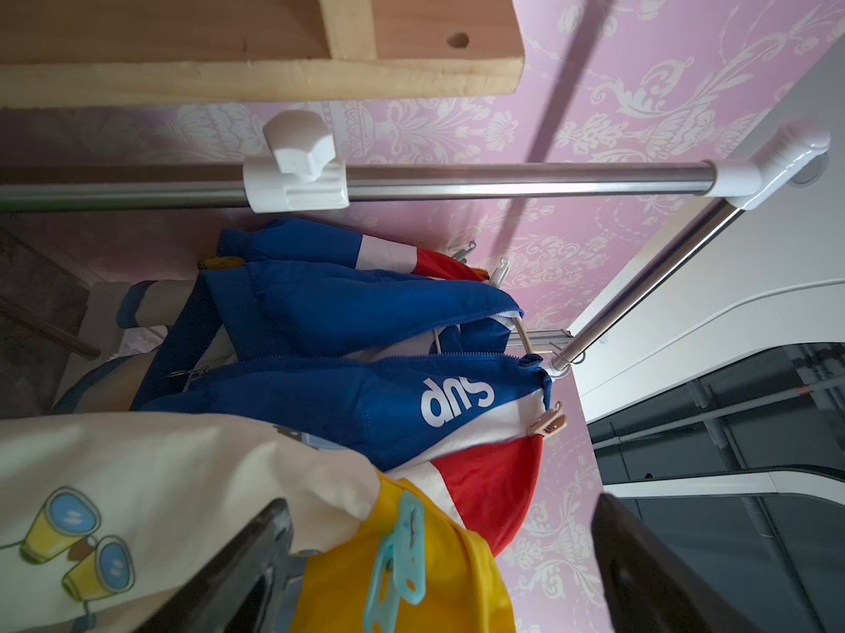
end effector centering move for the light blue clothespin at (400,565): Left: 18 mm, down: 64 mm.
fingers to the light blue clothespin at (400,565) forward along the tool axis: 23 mm.
